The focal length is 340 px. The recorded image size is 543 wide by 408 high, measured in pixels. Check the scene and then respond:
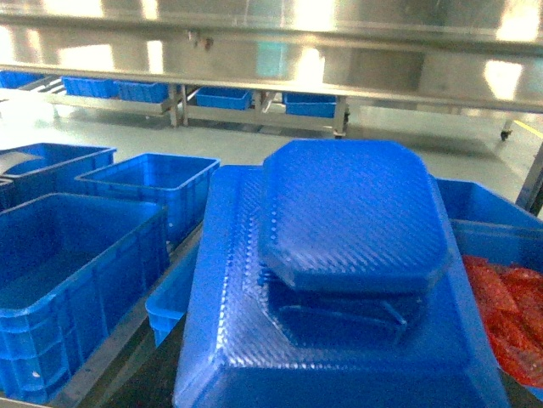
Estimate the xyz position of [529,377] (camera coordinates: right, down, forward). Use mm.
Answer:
(340, 228, 462)

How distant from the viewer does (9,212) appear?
0.731 meters

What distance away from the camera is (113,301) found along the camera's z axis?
2.048 feet

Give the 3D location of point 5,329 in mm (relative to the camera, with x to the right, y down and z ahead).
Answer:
(-357, 155, 443)

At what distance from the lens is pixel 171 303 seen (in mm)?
525

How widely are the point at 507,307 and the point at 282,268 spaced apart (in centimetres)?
72.5

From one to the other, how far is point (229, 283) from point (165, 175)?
134.9 cm

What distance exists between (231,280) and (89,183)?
1.034 m

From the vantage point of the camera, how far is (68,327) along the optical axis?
1.671 feet

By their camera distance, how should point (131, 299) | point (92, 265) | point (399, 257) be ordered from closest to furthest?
point (399, 257) < point (92, 265) < point (131, 299)

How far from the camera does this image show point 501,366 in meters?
0.459

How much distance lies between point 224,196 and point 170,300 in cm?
49.9

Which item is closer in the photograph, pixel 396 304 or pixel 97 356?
pixel 396 304

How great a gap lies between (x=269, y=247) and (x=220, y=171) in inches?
0.89

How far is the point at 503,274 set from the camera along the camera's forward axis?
71.3 cm

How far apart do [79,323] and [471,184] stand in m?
1.209

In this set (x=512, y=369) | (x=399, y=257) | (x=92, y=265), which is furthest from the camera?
(x=92, y=265)

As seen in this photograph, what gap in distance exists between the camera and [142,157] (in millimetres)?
1295

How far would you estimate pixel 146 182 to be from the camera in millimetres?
1323

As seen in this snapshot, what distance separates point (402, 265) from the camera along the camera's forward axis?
0.201 ft

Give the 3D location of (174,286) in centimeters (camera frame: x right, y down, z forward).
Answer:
(-16.4, 11.9, 53.3)

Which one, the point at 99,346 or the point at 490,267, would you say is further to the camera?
the point at 490,267

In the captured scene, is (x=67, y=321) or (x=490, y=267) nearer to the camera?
(x=67, y=321)
